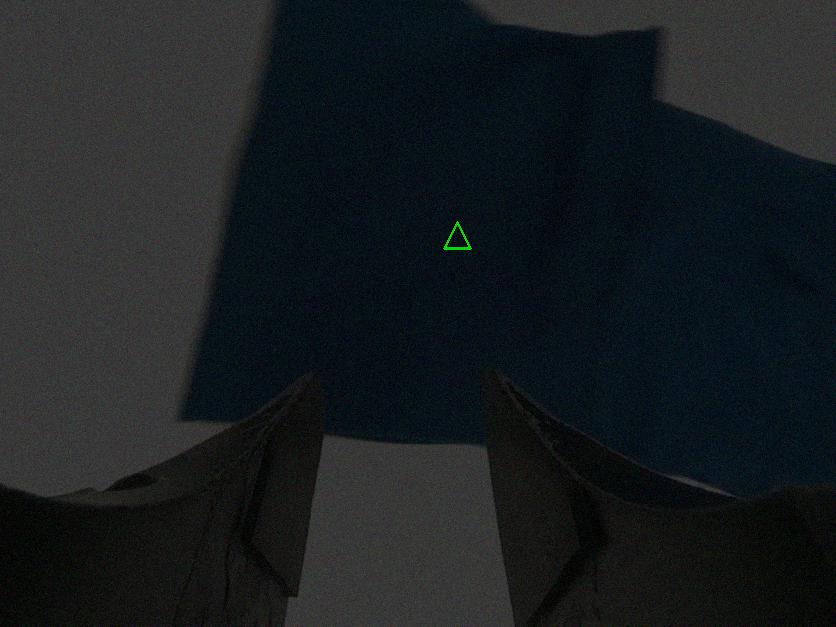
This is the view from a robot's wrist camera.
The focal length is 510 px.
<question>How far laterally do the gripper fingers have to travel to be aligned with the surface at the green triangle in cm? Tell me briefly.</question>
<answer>Probably 2.3 cm to the right.</answer>
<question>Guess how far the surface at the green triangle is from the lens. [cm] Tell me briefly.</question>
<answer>Close to 24.3 cm.</answer>
